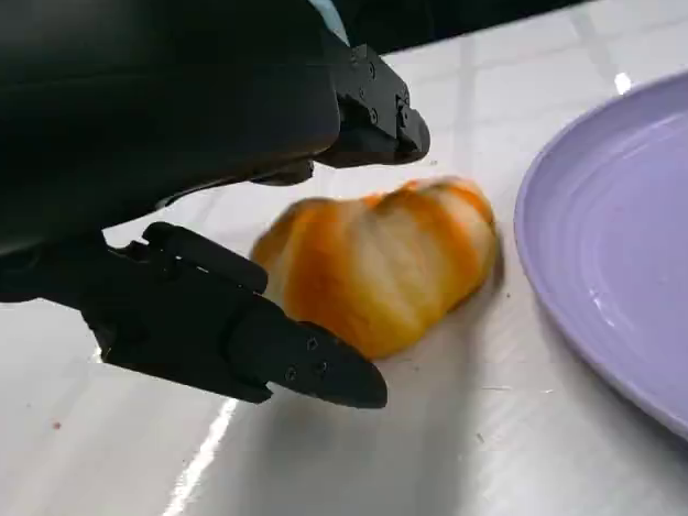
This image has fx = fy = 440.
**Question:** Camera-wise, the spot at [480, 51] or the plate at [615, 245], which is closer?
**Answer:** The plate at [615, 245]

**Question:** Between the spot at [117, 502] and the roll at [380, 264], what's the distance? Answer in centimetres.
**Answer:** Around 12 cm

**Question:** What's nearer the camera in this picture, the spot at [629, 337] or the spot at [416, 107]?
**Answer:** The spot at [629, 337]

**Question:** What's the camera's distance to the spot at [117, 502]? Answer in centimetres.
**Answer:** Around 15 cm

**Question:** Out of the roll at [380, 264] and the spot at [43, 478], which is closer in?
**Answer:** The roll at [380, 264]

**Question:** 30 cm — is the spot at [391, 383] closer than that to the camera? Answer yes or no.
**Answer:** Yes

